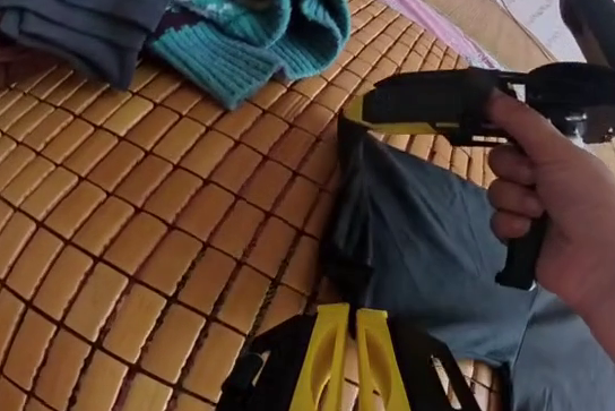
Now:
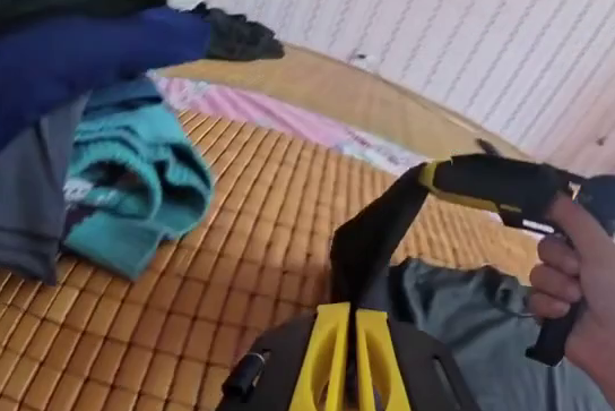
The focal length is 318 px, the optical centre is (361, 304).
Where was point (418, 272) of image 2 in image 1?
hidden
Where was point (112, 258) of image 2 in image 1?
[208, 77]
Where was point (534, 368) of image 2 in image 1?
[598, 357]
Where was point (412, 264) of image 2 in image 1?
hidden
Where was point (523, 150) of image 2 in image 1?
out of view
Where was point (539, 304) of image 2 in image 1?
moved
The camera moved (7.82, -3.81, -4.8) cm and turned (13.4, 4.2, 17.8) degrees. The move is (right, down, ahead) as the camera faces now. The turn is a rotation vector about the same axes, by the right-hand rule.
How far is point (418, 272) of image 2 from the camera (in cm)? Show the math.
In image 1: hidden, so can't triangulate
Depth ≈ 46.9 cm
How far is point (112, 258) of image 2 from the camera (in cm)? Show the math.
In image 1: (208, 77)
Lens distortion: too large to triangulate
Depth ≈ 27.5 cm
